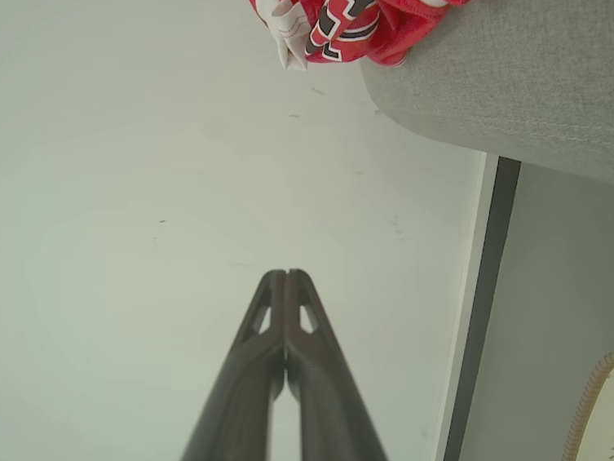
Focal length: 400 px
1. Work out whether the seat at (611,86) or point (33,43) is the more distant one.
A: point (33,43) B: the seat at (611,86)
A: point (33,43)
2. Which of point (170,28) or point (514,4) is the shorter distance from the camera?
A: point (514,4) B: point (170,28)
A: point (514,4)
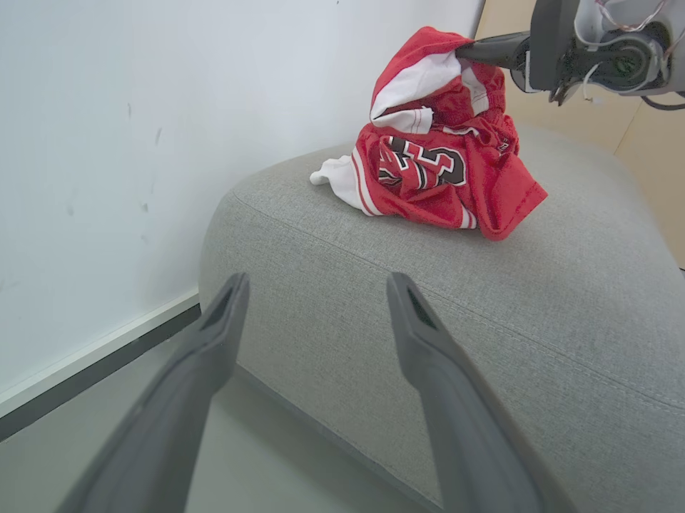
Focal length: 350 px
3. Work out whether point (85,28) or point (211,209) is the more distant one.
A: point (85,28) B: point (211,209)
B: point (211,209)
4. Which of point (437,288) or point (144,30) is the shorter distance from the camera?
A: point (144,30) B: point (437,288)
B: point (437,288)
